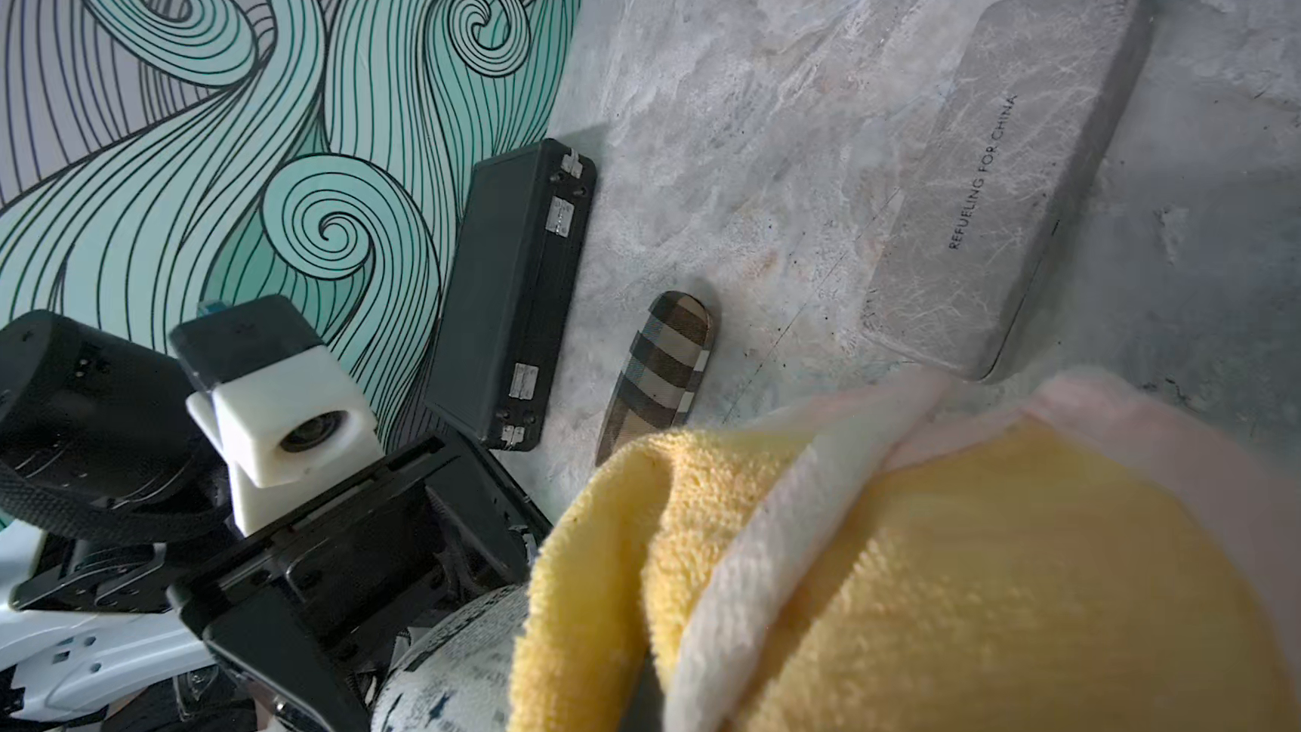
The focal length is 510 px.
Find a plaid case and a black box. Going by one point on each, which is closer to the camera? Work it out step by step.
Plaid case: at (663, 370), depth ≈ 37.1 cm
Black box: at (512, 291), depth ≈ 51.3 cm
Depths: 37.1 < 51.3
Closer: plaid case
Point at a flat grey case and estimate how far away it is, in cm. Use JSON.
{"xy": [1010, 174], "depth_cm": 22.8}
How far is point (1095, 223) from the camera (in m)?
0.231
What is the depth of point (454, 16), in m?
0.617
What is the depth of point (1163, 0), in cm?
22.9
